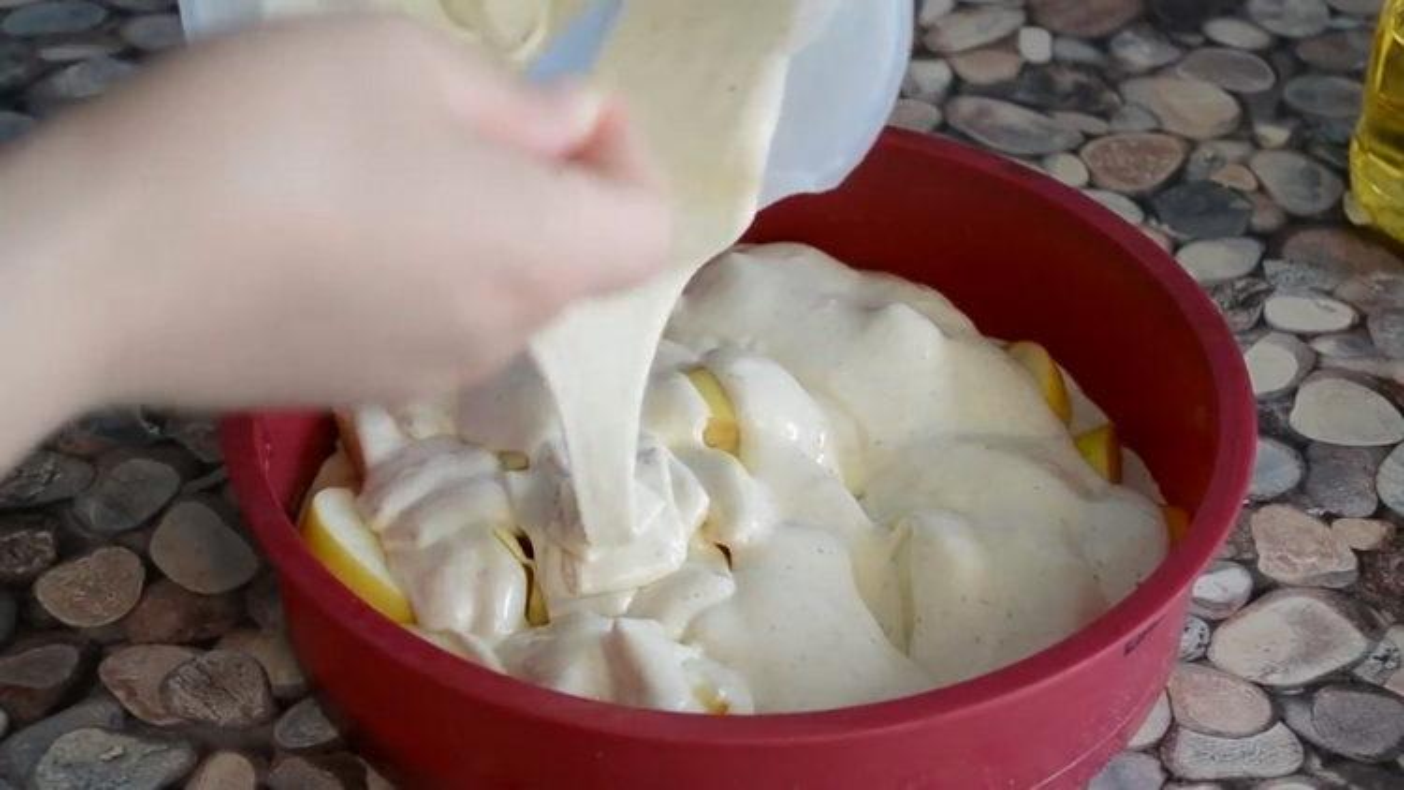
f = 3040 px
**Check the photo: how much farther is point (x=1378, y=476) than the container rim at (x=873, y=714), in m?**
0.175 metres.

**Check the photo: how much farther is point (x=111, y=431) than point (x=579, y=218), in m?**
0.319 metres.

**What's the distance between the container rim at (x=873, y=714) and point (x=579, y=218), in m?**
0.179 metres.

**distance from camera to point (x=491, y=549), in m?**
0.817 metres.

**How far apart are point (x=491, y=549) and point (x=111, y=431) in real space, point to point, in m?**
0.165 metres.

